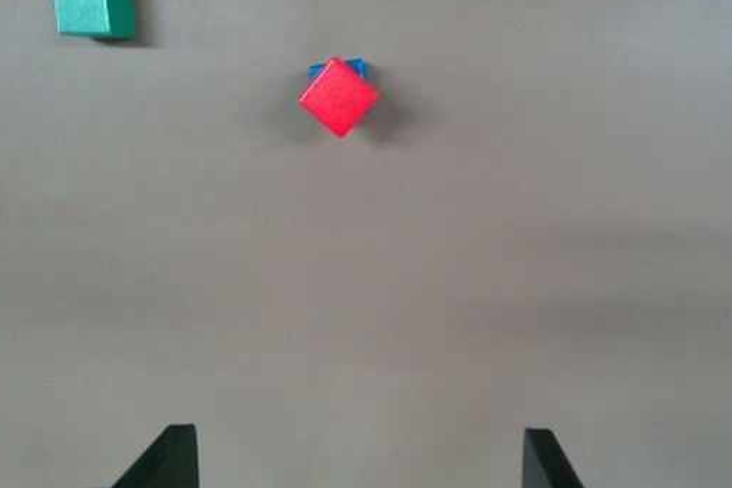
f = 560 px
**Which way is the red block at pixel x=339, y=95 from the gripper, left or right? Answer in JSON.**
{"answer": "left"}

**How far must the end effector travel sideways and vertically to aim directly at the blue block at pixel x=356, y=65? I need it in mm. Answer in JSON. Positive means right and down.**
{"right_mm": -28, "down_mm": -180}

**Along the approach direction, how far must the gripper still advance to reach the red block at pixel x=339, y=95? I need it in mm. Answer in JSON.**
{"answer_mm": 325}

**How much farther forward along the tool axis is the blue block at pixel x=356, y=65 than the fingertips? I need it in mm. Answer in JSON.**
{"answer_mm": 371}

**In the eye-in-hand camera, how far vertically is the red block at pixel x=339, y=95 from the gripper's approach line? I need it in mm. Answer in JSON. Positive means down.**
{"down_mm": -146}

